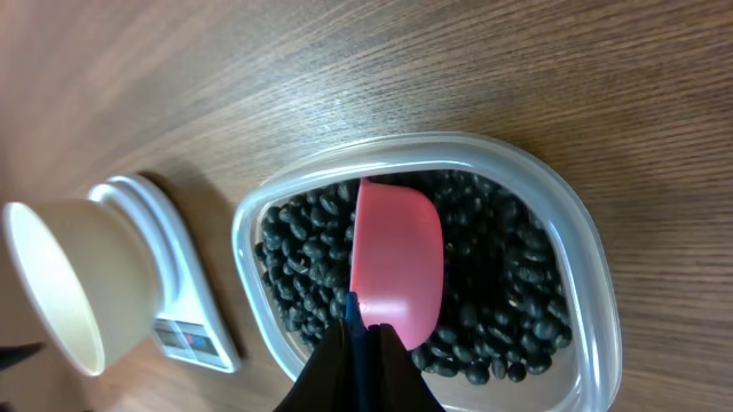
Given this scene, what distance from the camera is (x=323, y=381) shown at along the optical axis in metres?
0.06

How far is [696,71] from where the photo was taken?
5.05 inches

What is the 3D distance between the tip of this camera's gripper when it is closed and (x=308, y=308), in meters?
0.10

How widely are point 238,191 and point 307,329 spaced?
14.7 centimetres

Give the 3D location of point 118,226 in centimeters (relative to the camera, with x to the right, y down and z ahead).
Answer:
(-21.5, 1.8, 32.4)

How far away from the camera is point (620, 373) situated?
110 millimetres

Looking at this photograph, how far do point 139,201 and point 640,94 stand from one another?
36.9 cm

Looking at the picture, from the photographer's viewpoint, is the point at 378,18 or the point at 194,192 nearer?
the point at 378,18

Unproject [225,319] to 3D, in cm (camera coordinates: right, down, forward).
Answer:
(-13.9, 11.6, 37.5)

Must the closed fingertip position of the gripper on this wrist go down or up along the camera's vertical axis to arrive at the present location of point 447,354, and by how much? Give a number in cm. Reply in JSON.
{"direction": "down", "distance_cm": 3.0}

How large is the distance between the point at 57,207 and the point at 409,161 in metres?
0.32

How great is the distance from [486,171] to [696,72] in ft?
0.30

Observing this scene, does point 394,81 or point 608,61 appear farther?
point 394,81

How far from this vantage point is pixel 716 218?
137 millimetres

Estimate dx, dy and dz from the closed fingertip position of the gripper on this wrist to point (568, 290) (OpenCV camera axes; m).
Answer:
(0.057, -0.011, 0.008)

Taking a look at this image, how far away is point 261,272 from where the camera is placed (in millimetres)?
195

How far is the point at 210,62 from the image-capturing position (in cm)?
26.9

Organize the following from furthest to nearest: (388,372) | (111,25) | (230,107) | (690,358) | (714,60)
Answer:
1. (111,25)
2. (230,107)
3. (690,358)
4. (714,60)
5. (388,372)

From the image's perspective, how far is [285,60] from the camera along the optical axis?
9.03 inches

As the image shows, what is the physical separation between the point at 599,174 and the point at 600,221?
21 mm

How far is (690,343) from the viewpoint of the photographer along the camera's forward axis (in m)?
0.15

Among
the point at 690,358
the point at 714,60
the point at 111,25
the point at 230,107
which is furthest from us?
the point at 111,25

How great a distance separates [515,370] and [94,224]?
33.1cm

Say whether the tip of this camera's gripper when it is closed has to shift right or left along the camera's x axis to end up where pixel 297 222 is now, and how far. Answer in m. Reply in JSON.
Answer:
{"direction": "left", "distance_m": 0.031}

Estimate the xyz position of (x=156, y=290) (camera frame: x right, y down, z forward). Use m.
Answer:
(-0.188, 0.077, 0.337)

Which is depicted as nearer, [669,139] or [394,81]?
[669,139]

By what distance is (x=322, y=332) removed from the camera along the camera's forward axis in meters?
0.19
